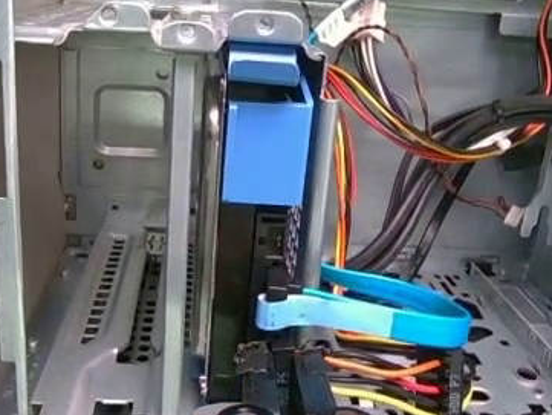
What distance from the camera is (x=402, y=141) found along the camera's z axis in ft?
0.81

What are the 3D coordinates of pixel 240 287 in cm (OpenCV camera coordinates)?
(-1.0, 2.2, 16.9)

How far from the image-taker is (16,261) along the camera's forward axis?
0.14 m

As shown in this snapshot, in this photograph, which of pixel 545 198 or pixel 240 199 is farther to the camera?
pixel 545 198

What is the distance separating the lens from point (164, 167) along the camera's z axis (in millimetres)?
310

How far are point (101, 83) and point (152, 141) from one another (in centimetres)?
3.8

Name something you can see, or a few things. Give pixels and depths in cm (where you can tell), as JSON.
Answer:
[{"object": "disk", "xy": [268, 149], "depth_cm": 15.1}, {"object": "blue ribbon cable", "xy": [372, 316]}]

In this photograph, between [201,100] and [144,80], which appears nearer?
[201,100]

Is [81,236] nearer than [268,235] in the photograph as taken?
No

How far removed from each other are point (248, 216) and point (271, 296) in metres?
0.02

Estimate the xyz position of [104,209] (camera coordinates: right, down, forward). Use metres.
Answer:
(-0.090, 0.001, 0.312)

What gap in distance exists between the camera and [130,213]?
315 millimetres

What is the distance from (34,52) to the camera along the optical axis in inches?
9.35

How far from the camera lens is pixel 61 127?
11.61 inches

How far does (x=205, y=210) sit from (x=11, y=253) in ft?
0.16

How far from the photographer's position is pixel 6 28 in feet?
0.41

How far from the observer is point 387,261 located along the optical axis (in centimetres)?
26.4
